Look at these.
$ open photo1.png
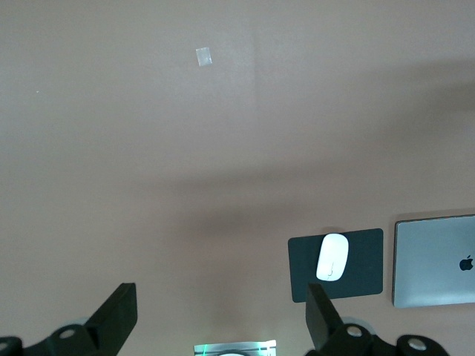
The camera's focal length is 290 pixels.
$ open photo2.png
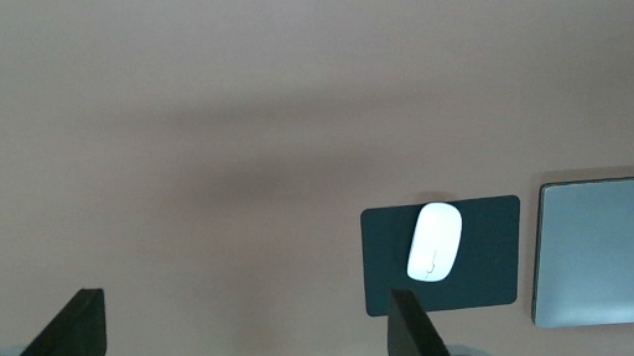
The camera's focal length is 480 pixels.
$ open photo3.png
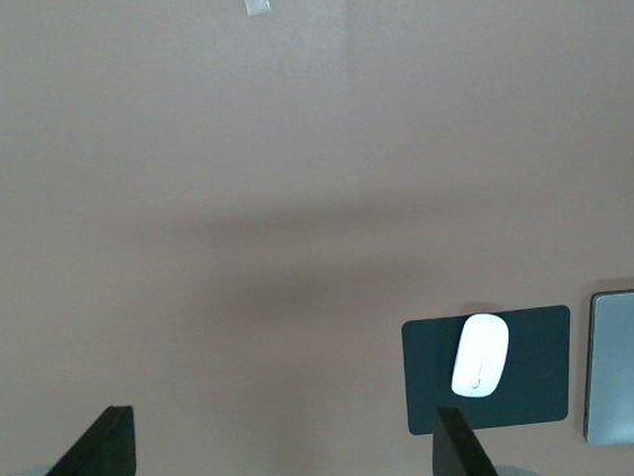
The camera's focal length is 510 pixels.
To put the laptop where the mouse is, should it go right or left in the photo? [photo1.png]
left
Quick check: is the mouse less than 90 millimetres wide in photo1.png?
yes
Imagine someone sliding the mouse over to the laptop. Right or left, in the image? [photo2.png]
right
